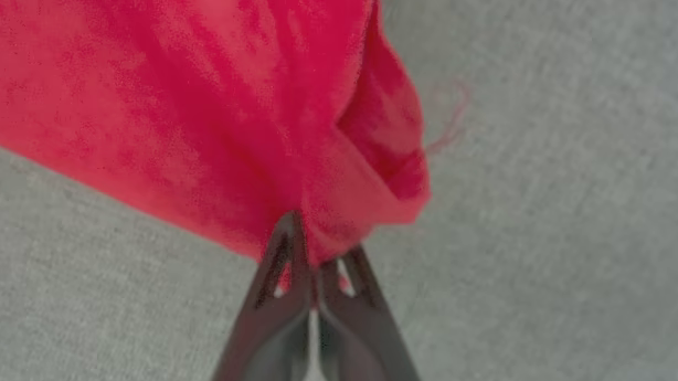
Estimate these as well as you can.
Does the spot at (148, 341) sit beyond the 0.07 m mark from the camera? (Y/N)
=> Y.
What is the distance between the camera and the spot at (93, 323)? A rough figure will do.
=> 0.15 m.
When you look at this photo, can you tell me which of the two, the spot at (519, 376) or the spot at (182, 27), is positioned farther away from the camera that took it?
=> The spot at (519, 376).
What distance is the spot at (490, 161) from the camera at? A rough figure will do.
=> 0.15 m.
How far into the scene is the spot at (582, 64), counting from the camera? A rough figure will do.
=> 0.14 m.
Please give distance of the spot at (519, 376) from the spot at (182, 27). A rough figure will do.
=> 0.14 m.
